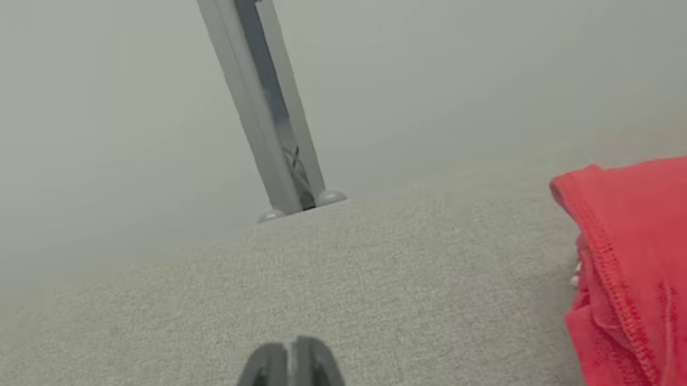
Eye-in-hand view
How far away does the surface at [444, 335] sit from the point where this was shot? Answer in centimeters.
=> around 30.8 cm
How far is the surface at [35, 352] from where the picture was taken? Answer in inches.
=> around 15.1 in
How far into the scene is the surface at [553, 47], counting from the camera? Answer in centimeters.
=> around 76.0 cm
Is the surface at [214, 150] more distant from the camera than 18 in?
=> yes
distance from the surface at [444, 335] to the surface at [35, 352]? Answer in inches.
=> around 10.2 in
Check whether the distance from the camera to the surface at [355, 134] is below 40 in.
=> yes
